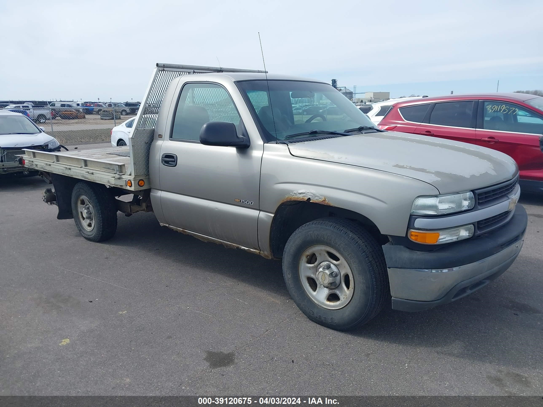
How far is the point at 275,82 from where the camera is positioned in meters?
4.61

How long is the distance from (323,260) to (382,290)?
52 centimetres

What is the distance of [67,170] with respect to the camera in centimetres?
582

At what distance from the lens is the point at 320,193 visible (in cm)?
350

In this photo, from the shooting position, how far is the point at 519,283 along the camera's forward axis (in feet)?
14.6

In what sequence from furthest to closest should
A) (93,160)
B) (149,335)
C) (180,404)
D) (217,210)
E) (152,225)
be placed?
(152,225)
(93,160)
(217,210)
(149,335)
(180,404)

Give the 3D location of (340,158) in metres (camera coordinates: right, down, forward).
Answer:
(0.53, -0.35, 3.51)

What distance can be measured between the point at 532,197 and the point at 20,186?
10.5 metres

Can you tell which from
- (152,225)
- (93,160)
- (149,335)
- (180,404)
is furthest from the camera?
(152,225)

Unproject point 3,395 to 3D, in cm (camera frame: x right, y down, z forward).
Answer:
(-170, 122, 291)

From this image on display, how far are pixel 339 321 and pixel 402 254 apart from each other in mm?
773

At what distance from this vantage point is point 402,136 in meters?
4.43

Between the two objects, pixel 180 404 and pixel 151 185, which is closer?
pixel 180 404

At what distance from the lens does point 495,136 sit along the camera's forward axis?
7.43 meters

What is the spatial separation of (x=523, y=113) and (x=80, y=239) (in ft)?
22.9

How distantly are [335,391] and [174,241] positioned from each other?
3.60m

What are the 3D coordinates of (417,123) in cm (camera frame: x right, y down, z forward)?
(265, -145, 834)

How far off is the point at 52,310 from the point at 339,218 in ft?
8.77

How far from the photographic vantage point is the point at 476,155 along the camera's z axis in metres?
3.85

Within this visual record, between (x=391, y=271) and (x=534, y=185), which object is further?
(x=534, y=185)

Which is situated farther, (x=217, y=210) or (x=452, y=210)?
(x=217, y=210)

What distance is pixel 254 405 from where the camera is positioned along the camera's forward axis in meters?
2.78

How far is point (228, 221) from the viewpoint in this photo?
167 inches
